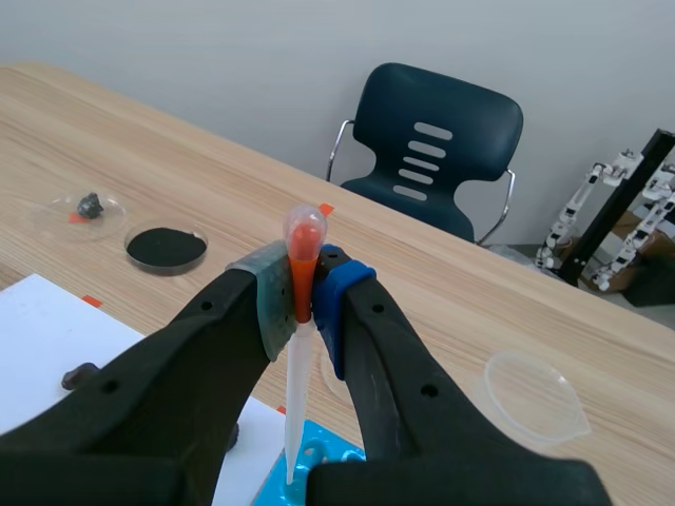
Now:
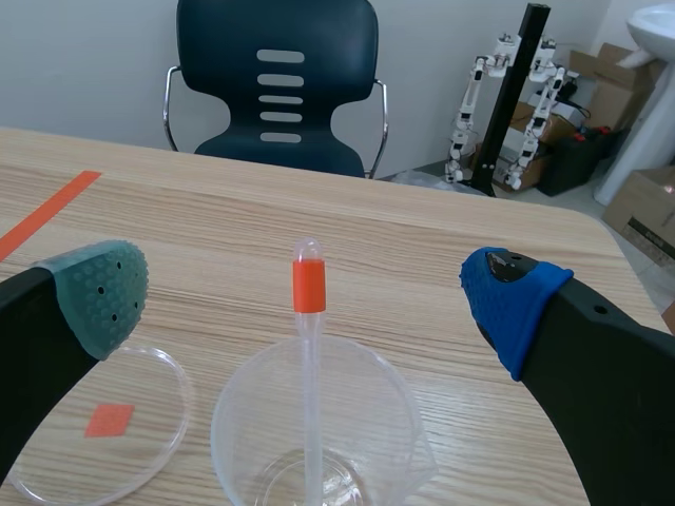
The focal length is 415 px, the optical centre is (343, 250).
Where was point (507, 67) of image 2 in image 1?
[623, 179]
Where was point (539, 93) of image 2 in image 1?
[648, 207]
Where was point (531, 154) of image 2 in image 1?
[625, 262]
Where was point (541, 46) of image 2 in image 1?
[661, 169]
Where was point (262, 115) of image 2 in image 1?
[400, 171]
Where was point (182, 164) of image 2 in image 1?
[382, 213]
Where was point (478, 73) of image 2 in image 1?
[593, 177]
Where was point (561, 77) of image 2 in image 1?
[673, 200]
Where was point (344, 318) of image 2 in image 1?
[493, 351]
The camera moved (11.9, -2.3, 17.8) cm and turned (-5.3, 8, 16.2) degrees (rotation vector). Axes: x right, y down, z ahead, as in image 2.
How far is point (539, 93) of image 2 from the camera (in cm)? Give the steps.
In image 1: (648, 207)
Lens distortion: small
Corrected for the turn = (648, 207) rotated by (5.3, -8, -16.2) degrees = (546, 102)
Shift in y = 102 - 93 = 9 px, too small to triangulate
Depth ≈ 161.9 cm
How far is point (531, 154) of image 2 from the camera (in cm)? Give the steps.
In image 1: (625, 262)
Lens distortion: small
Corrected for the turn = (625, 262) rotated by (5.3, -8, -16.2) degrees = (538, 159)
Shift in x = 538 - 531 = 7 px, too small to triangulate
Depth ≈ 162.2 cm
